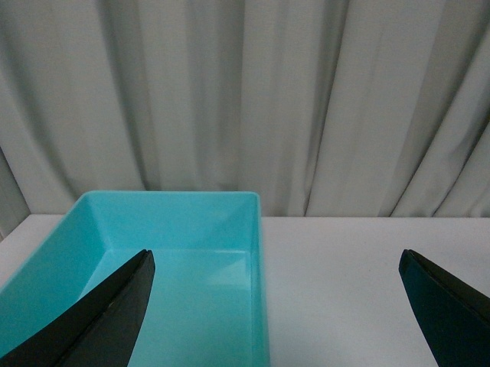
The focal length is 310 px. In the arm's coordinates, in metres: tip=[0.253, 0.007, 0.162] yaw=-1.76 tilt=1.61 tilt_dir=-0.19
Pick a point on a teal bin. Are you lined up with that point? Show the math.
Teal bin: at (108, 230)
Going straight down, the gripper lands: below the image
Error right in the image ≈ -0.204 m
Error up in the image ≈ 0.286 m
Image right, in the arm's axes = (cos(yaw), sin(yaw)) = (cos(-1.76), sin(-1.76)) = (-0.188, -0.982)
Image up, in the arm's axes = (-sin(yaw), cos(yaw)) = (0.982, -0.188)
Move = error right × image right + error up × image up = -0.204 × (-0.188, -0.982) + 0.286 × (0.982, -0.188) = (0.319, 0.147) m
Goal = tip + move = (0.253, 0.007) + (0.319, 0.147) = (0.572, 0.154) m
Distance to move = √(0.319² + 0.147²) = 0.351 m
Lined up (within 0.02 m)? 0.351 ≥ 0.02, so no
